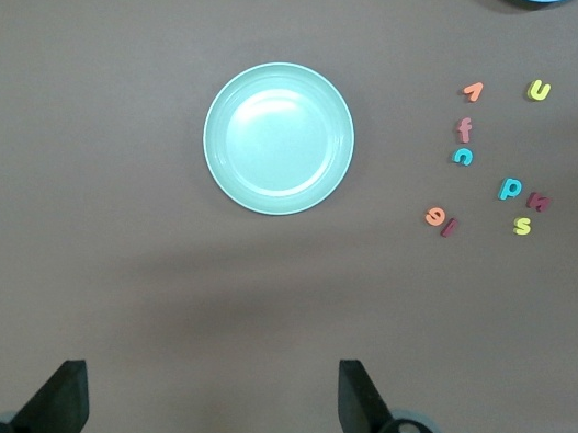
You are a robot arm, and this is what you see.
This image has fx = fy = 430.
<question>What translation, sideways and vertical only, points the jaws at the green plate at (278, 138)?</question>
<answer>2.3 inches right; 4.7 inches up</answer>
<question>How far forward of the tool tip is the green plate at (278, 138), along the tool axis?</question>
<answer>16.6 inches</answer>
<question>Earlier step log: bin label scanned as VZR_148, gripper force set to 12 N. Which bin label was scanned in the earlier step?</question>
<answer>VZR_148</answer>
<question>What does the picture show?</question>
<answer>Seen from above, a turquoise plate and a scattering of small colourful letters lie on a plain grey-brown surface, with two dark gripper fingers at the bottom edge.</answer>
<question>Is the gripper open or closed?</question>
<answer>The gripper is open, with its two dark fingers spread wide apart.</answer>
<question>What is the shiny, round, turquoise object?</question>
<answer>A plate</answer>
